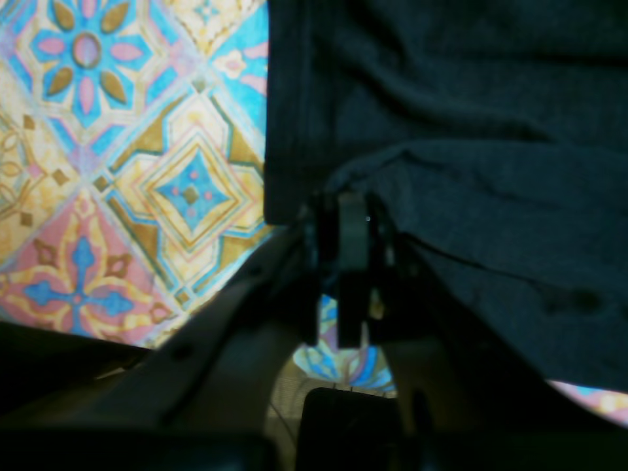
1. the camera and the surface at (x=550, y=60) less than 7.9 centimeters apart? (Y/N)
N
2. What's the camera depth reading for the surface at (x=130, y=42)?
~18.6 centimeters
3. The surface at (x=341, y=154) is how far from the camera?
~16.3 centimeters
4. Between the surface at (x=550, y=60) and the surface at (x=341, y=154), what's the distance?
~9.9 centimeters
5. Is it the surface at (x=503, y=83) or the surface at (x=231, y=36) that's closer to the camera?
the surface at (x=503, y=83)
